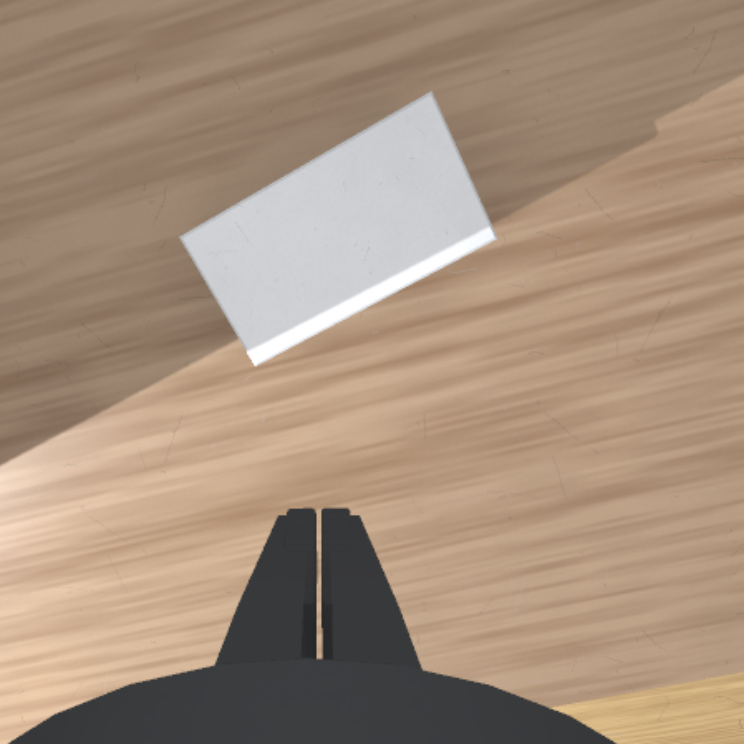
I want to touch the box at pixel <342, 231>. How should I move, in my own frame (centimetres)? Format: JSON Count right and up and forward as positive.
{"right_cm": 0.6, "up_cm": 6.2, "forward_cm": 4.1}
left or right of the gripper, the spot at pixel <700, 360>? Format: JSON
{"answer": "right"}
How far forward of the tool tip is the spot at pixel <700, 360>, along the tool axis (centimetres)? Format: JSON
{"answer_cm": 6.9}
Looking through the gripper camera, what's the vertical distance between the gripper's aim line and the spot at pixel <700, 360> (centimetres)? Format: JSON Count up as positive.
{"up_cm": 2.0}
